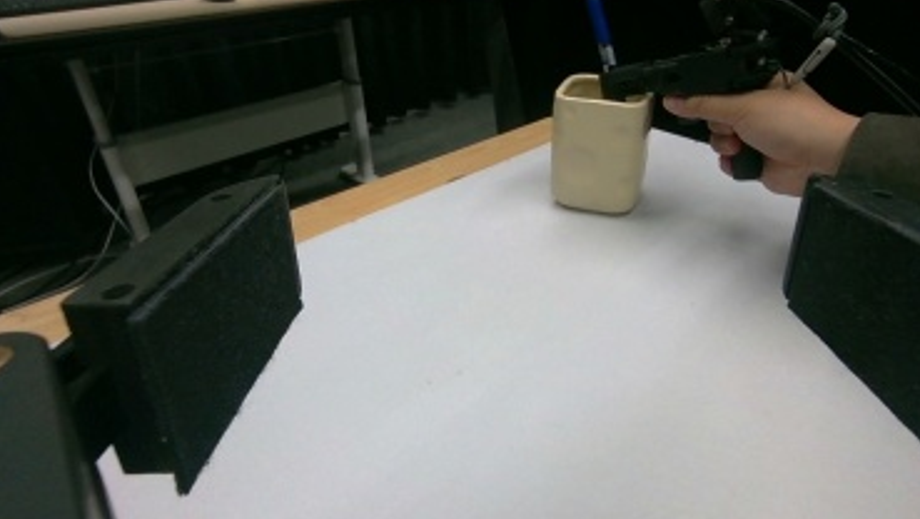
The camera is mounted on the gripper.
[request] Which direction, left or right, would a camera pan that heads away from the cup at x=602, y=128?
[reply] Left
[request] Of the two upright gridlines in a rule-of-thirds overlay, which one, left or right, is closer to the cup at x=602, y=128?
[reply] Right
